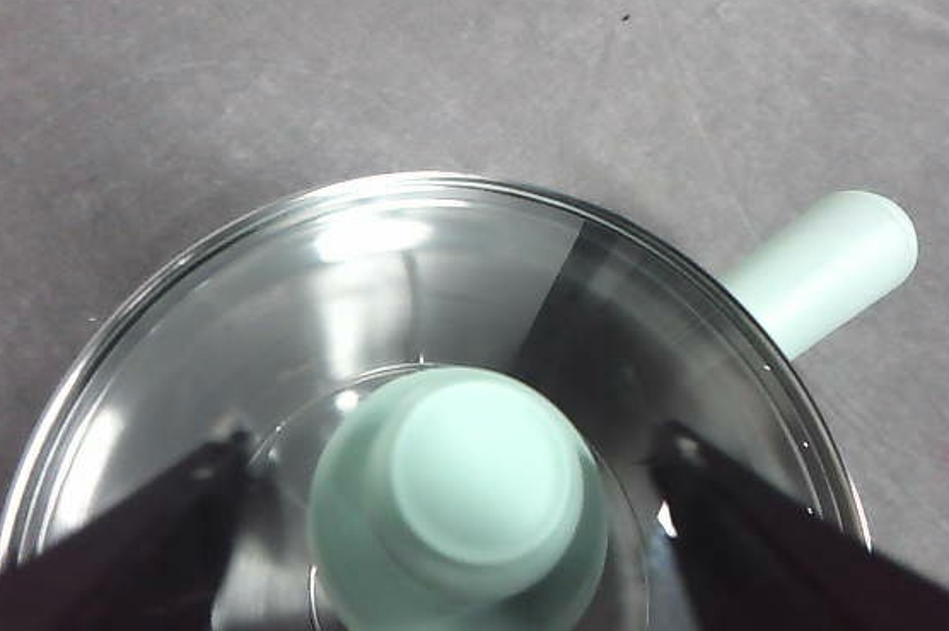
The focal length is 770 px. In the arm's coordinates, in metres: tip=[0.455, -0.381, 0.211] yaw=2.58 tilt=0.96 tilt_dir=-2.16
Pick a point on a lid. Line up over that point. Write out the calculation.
Lid: pixel (347, 287)
Spot straight below the gripper: (459, 449)
Error right in the image ≈ -0.024 m
Error up in the image ≈ 0.051 m
Image right, in the arm's axes = (cos(yaw), sin(yaw)) = (cos(2.58), sin(2.58)) = (-0.846, 0.533)
Image up, in the arm's axes = (-sin(yaw), cos(yaw)) = (-0.533, -0.846)
Move = error right · image right + error up · image up = -0.024 · (-0.846, 0.533) + 0.051 · (-0.533, -0.846) = (-0.007, -0.056) m
New position = tip + move = (0.455, -0.381) + (-0.007, -0.056) = (0.448, -0.437) m
Distance to move = √((-0.007)² + (-0.056)²) = 0.056 m
Lined up to begin with (within 0.02 m)? 0.056 ≥ 0.02, so no
